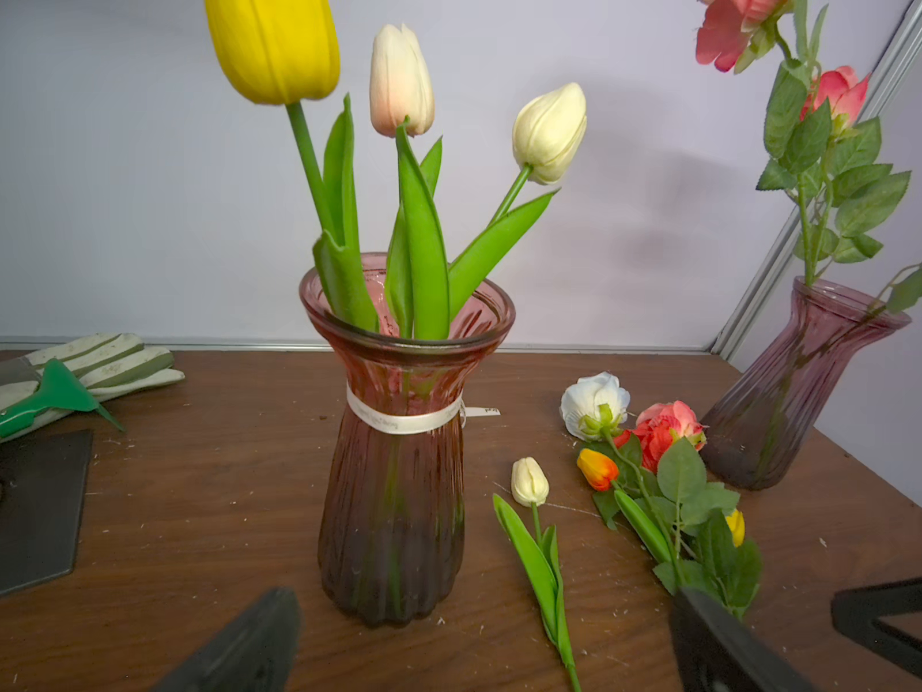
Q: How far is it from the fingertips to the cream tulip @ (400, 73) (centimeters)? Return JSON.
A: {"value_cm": 21.3}
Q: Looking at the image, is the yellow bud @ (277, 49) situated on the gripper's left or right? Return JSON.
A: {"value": "left"}
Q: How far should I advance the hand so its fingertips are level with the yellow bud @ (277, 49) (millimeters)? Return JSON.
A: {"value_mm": 67}
